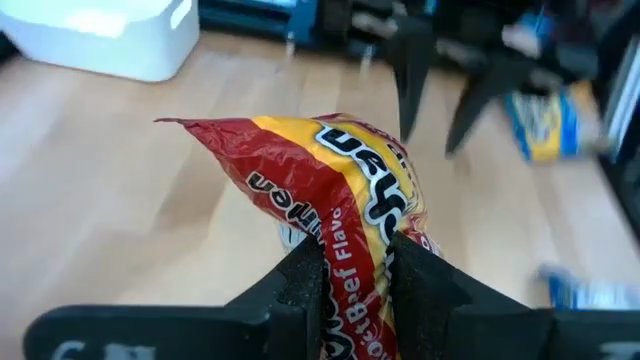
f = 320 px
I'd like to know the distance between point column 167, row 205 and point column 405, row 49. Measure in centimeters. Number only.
24
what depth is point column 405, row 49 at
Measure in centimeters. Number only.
25
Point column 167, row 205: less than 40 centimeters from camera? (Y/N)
Y
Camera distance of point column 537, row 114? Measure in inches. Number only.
16
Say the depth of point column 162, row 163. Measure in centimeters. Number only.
32
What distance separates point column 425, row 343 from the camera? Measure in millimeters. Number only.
69
